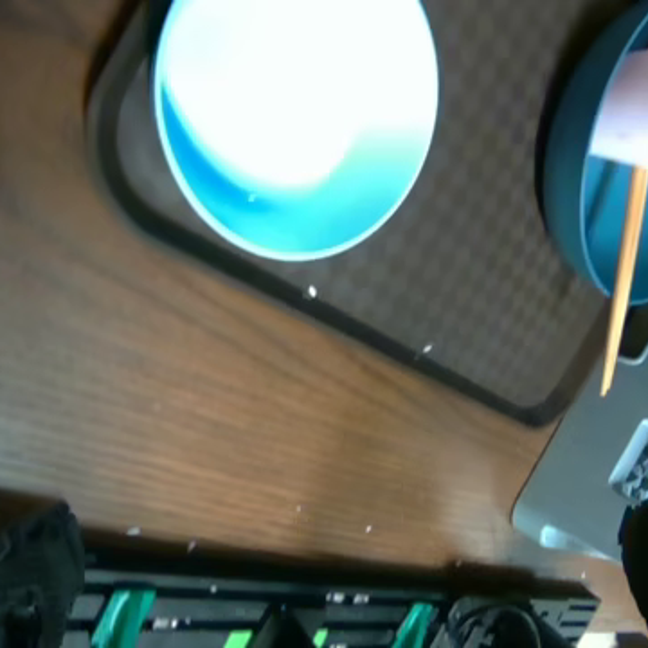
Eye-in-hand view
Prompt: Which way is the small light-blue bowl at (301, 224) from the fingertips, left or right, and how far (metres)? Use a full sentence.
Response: The lateral offset of the small light-blue bowl at (301, 224) from the gripper fingertips is 0.020m left.

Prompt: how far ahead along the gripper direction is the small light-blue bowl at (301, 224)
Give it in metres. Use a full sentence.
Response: Depth-wise, along the approach, the small light-blue bowl at (301, 224) lies in front of the fingers by 0.177m.

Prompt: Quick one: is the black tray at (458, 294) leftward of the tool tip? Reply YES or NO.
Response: NO

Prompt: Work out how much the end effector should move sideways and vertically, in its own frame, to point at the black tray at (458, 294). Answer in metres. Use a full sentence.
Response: Aligning the claw with the black tray at (458, 294) in the gripper frame takes 0.069m right and 0.071m down.

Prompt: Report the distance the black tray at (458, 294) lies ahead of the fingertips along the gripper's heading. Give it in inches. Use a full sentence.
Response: Along the gripper's pointing direction, the black tray at (458, 294) lies ahead of the fingertips by 10.5in.

